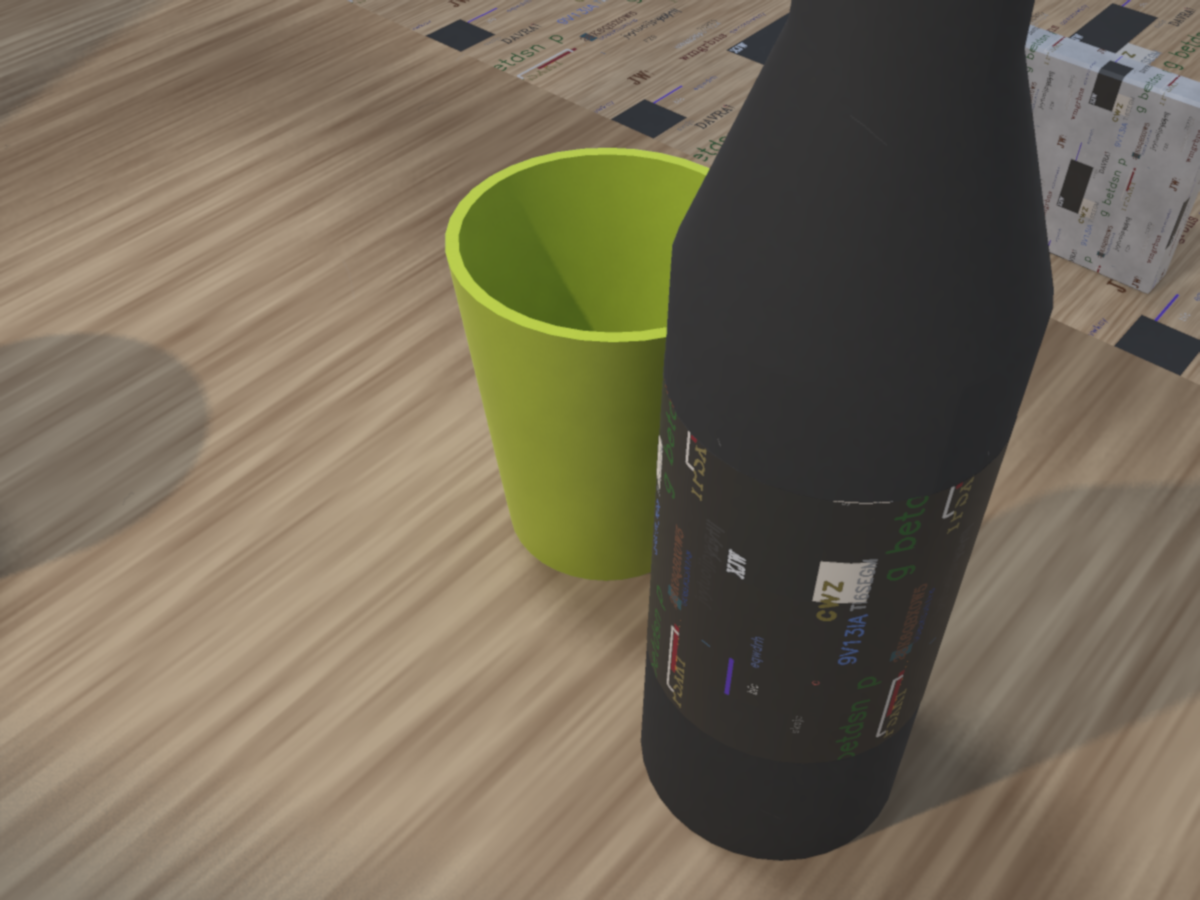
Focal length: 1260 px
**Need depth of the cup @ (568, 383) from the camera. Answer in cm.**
27

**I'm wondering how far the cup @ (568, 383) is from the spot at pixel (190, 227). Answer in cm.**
23

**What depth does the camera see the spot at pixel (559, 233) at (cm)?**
32

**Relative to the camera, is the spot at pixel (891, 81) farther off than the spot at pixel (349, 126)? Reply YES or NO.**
NO

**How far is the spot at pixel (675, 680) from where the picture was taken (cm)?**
25

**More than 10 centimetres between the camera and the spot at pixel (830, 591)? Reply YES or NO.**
YES

